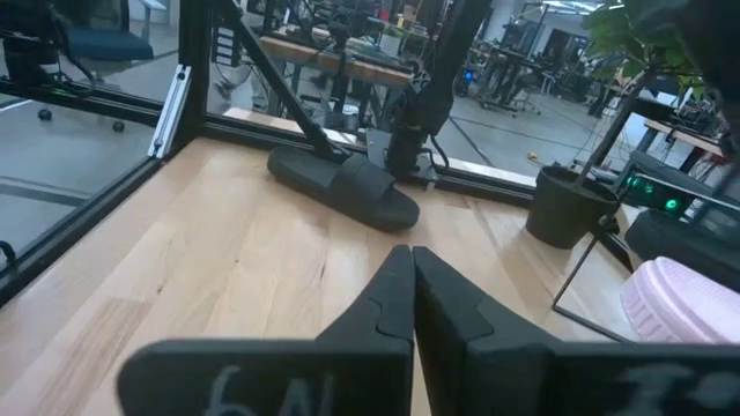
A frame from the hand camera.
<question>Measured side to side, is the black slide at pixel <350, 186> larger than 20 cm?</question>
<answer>no</answer>
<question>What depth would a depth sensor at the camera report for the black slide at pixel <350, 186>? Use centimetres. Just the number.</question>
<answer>49.7</answer>
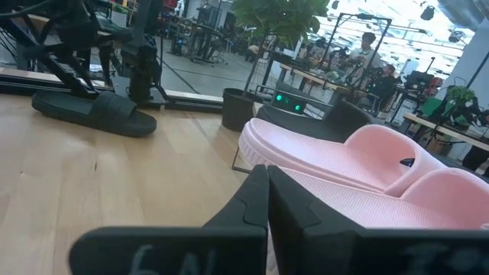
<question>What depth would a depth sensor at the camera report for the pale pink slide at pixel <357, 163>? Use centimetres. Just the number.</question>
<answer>25.2</answer>
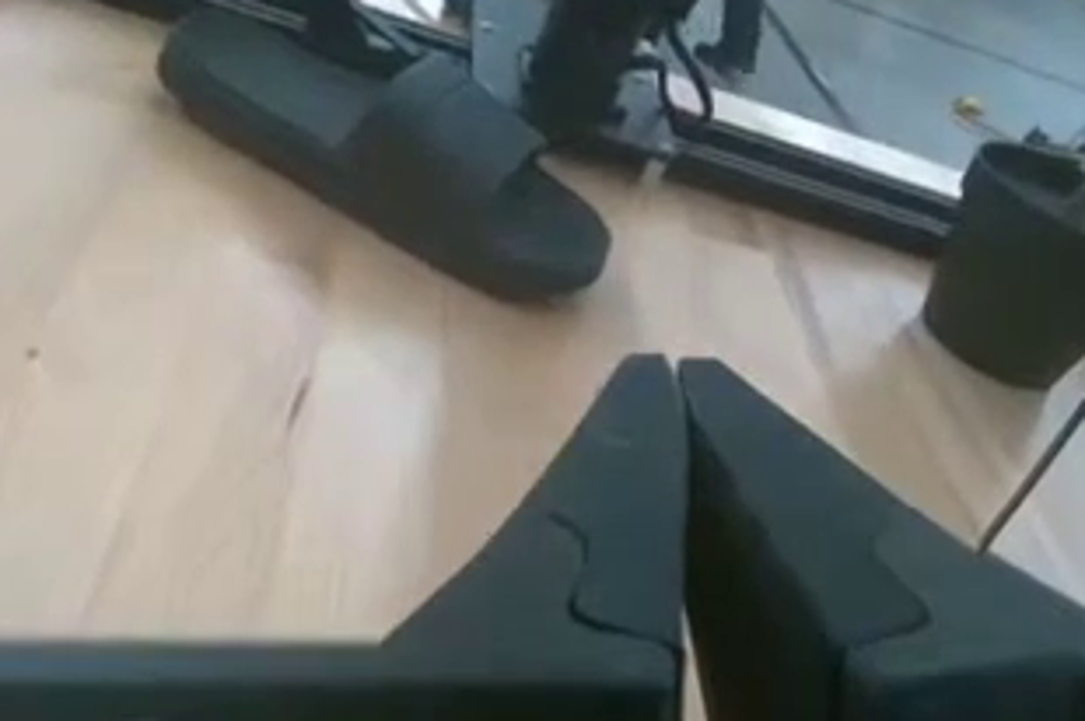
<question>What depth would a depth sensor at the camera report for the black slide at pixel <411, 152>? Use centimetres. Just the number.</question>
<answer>49.5</answer>
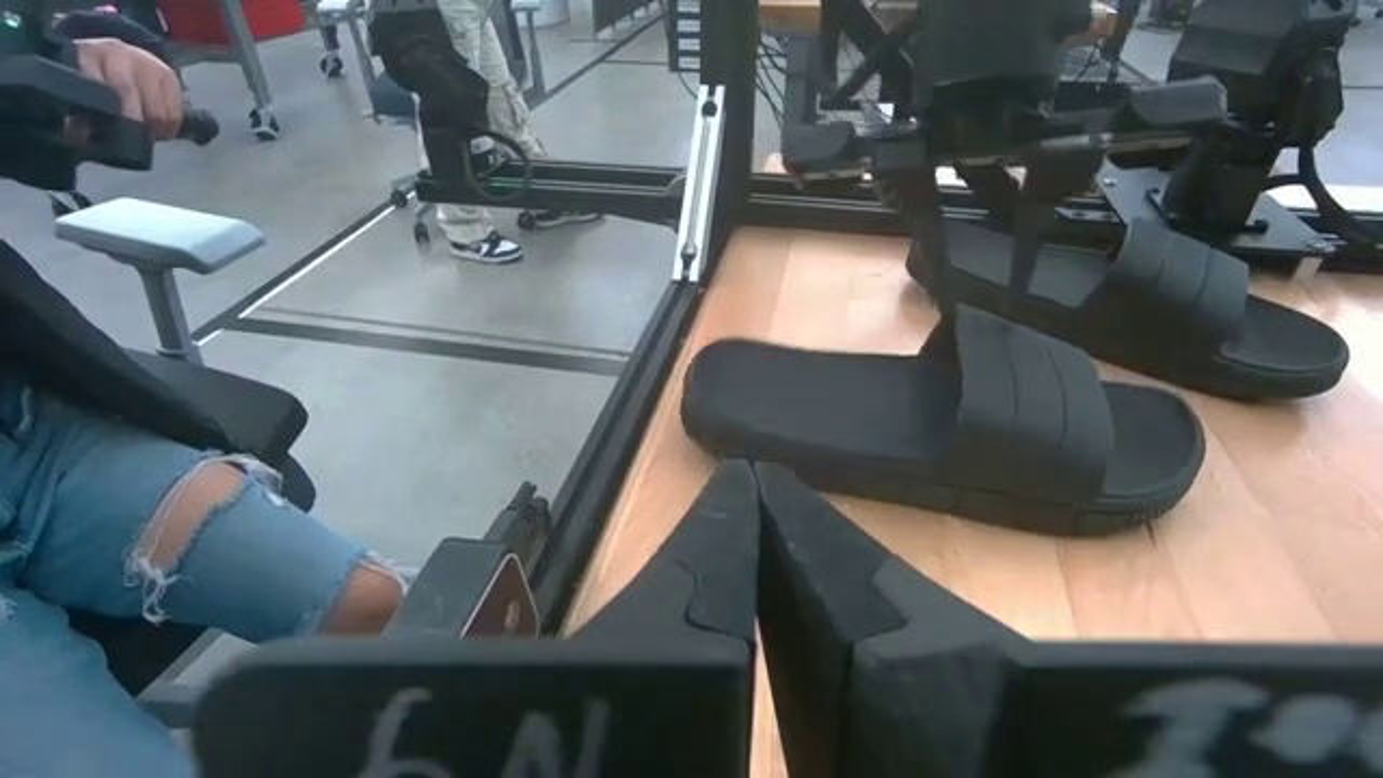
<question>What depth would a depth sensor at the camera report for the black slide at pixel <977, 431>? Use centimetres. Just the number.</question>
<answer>28.5</answer>
